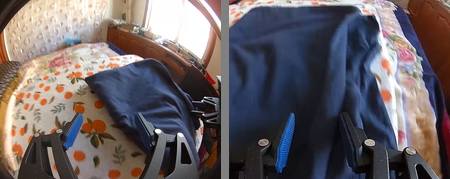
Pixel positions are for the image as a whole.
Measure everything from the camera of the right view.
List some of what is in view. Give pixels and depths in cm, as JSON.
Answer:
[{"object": "flowered quilt", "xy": [406, 57], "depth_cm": 67.1}]

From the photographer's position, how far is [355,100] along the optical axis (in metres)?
0.14

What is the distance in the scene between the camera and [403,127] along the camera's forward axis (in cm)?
44.4

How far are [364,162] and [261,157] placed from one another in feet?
0.19

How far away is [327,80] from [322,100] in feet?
0.07

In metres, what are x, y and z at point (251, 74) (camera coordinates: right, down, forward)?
(-0.100, -0.017, 0.139)

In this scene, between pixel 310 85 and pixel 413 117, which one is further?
pixel 413 117

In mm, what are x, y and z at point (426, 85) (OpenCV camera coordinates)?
(415, -12, 575)

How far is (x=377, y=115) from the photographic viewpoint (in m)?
0.16

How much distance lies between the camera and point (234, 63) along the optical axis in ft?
0.47

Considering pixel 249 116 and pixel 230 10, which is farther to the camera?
pixel 230 10

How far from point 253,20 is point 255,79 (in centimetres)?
15.8

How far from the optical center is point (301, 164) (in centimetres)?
10.8

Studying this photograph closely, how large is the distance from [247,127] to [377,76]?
0.589ft

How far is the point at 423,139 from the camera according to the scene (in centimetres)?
42.4

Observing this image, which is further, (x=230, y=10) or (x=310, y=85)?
(x=230, y=10)

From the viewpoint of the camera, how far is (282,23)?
205 mm

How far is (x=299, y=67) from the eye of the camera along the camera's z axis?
6.10 inches
